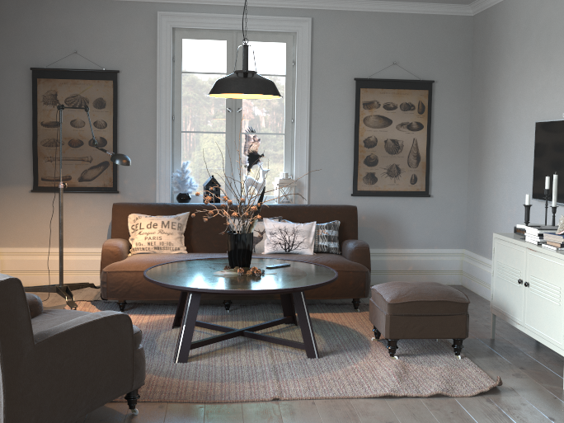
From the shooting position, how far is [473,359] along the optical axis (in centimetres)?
466

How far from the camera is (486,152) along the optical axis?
670 cm

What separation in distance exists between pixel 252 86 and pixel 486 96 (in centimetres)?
293

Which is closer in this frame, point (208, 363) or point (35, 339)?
point (35, 339)

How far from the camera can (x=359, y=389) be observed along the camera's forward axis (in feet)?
13.2

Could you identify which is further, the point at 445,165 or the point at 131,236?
the point at 445,165

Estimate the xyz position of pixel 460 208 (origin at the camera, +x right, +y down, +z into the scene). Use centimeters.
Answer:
(177, -3, 721)

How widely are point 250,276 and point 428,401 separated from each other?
1.46 meters

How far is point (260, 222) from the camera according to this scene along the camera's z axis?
20.5ft

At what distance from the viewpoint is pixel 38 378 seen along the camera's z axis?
309 cm

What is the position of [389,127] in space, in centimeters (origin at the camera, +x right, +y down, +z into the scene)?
(104, -81, 703)

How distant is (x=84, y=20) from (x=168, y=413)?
4305 millimetres

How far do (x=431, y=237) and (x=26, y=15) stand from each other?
435cm

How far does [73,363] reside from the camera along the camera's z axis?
3.23m

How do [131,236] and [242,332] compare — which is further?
[131,236]

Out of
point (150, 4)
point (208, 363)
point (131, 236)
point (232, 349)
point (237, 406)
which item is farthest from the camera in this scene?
point (150, 4)

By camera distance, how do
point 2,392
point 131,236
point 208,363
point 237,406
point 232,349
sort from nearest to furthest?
point 2,392 → point 237,406 → point 208,363 → point 232,349 → point 131,236

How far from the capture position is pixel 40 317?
378cm

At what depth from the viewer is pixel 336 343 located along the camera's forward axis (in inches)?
195

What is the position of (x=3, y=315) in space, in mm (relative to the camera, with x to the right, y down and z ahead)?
(-1102, 411, 2946)

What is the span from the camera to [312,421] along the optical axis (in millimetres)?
3583

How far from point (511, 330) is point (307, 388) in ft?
6.92

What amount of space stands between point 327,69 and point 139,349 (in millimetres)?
4105
